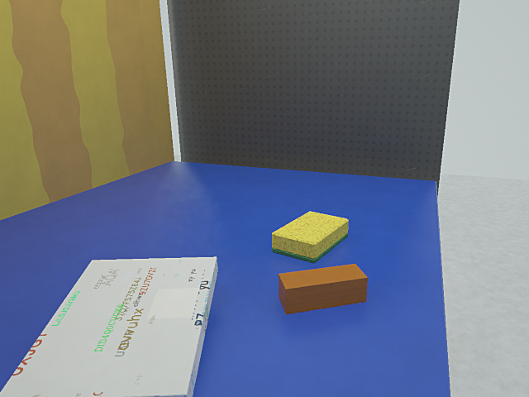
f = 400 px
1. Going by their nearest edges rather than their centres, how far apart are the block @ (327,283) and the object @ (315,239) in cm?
7 cm
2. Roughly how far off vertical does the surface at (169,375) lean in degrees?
81°
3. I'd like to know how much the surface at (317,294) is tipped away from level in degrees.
90°
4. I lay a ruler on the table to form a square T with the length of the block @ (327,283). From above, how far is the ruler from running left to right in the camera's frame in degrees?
80°
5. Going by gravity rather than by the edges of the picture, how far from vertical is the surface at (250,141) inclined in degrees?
0°
